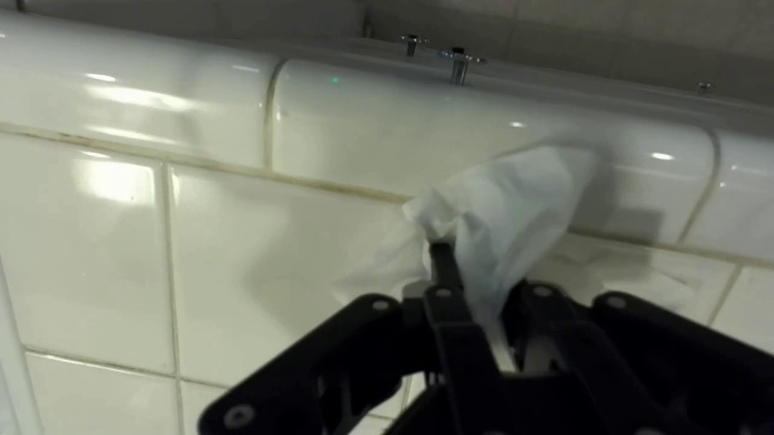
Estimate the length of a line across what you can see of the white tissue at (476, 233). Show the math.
Real size ≈ 4.5 cm
Edges: (427, 191), (524, 274)
Size in pixels = √((524 − 427)² + (274 − 191)²) = 128 px
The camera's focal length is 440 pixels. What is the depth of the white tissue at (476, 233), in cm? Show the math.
Depth = focal length × real size ÷ size in pixels = 440 × 4.5 ÷ 128 = 15.5 cm
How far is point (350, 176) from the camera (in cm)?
16.8
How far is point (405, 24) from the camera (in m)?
0.96
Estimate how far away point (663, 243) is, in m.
0.16
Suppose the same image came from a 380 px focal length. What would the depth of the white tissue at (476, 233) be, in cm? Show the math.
Depth = focal length × real size ÷ size in pixels = 380 × 4.5 ÷ 128 = 13.4 cm
